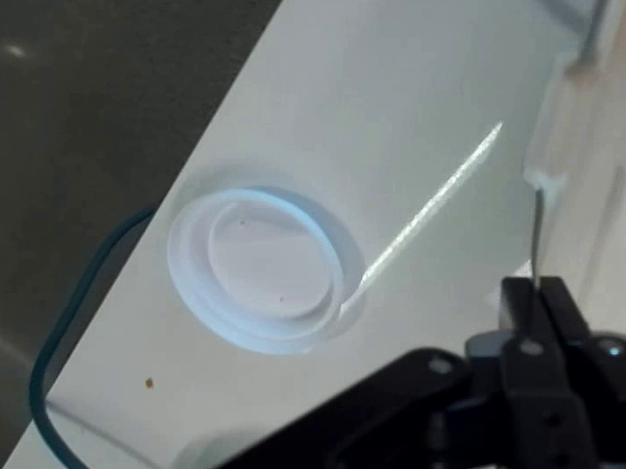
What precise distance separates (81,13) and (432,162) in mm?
1139

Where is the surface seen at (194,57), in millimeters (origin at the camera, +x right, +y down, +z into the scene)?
(-202, -309, 1200)

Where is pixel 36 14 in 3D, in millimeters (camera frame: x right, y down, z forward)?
(-497, -402, 1301)

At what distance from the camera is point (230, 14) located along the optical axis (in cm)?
114.0

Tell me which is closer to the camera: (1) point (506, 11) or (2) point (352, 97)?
(1) point (506, 11)

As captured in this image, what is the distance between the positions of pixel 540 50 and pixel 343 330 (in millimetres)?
173

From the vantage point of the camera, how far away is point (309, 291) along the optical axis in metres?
0.34

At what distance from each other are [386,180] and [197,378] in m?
0.18

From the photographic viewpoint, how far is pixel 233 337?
363 mm

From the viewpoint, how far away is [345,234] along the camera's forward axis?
1.044 ft

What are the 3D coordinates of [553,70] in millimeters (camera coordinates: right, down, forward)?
(94, -64, 245)

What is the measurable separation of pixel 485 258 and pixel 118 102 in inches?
44.57

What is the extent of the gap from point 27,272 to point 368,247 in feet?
4.85

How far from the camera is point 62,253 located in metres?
1.55

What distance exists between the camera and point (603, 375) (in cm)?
11.0

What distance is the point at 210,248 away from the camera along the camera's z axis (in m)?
0.35

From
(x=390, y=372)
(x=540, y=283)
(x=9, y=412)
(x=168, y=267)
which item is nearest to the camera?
(x=390, y=372)

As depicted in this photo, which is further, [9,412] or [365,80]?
[9,412]

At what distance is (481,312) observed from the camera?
30.8 cm

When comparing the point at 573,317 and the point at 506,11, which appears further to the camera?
the point at 506,11

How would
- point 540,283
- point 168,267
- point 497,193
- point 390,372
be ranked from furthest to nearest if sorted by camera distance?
point 168,267 > point 497,193 > point 540,283 > point 390,372

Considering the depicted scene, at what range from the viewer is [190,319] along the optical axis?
1.257 feet

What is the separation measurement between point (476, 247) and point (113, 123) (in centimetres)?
115.1
